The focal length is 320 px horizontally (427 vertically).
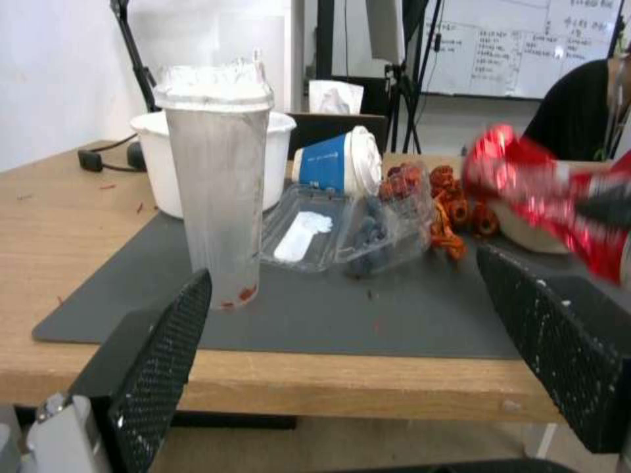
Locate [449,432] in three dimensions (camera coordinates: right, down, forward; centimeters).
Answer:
(48.6, 52.1, 114.1)

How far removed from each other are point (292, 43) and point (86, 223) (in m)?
0.548

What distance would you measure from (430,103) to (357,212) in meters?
2.600

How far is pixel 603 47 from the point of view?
7.947ft

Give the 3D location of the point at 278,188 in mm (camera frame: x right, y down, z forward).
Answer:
(-53, -57, 470)

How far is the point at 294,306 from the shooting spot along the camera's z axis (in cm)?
28.7

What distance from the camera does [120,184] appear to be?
54.1 centimetres

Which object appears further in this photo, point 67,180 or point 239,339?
point 67,180

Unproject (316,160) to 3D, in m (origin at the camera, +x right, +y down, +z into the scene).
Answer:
(0.003, -0.095, 0.514)

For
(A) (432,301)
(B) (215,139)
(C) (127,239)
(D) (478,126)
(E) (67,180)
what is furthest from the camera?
(D) (478,126)

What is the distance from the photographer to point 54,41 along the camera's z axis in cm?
74.4

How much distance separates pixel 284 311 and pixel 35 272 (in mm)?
258

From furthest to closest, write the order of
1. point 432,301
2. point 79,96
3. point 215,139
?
point 79,96
point 432,301
point 215,139

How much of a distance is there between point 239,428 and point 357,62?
2159 mm

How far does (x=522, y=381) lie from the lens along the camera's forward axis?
0.734ft

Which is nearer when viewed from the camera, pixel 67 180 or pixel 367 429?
pixel 67 180

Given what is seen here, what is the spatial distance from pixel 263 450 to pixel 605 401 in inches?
45.38

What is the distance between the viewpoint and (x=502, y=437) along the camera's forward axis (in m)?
1.134

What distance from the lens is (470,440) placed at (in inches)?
44.22

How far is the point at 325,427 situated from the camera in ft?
3.755

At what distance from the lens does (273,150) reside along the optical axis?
43.0 cm

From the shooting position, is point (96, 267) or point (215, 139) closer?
point (215, 139)

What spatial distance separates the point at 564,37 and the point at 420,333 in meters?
3.067
